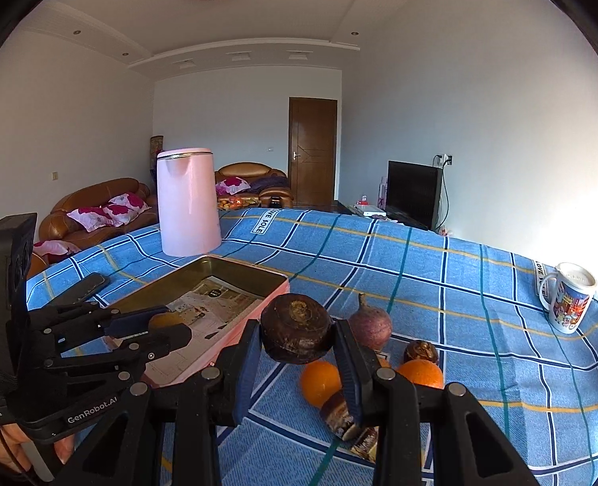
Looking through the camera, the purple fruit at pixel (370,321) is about 0.223m away.
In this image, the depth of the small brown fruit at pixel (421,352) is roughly 0.201m.
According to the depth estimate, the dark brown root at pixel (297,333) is 0.106m from the camera.
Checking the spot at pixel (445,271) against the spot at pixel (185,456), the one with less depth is the spot at pixel (185,456).
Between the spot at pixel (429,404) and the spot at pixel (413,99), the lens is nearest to the spot at pixel (429,404).
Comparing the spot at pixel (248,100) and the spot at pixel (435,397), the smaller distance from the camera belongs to the spot at pixel (435,397).
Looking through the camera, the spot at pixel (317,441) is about 0.138m away.
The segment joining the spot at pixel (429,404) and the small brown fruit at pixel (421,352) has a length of 0.171m.
